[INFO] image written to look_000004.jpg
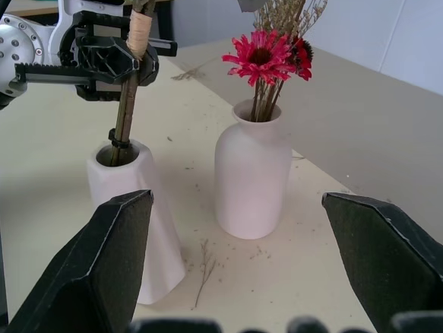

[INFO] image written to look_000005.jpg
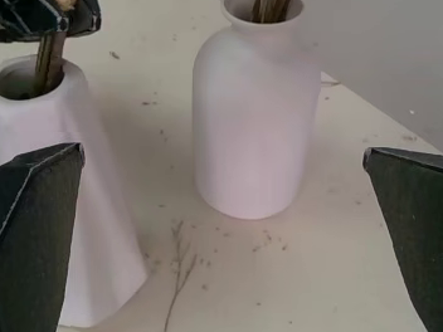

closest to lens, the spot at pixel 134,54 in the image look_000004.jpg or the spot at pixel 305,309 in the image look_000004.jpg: The spot at pixel 134,54 in the image look_000004.jpg.
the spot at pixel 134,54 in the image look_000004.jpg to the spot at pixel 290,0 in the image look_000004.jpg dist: 156 mm.
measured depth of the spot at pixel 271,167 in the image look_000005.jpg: 309 mm.
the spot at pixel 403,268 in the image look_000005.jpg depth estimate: 95 mm.
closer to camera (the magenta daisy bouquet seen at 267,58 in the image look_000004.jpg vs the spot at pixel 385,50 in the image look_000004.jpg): The magenta daisy bouquet seen at 267,58 in the image look_000004.jpg.
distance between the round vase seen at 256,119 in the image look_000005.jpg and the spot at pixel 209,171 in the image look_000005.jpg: 57 mm.
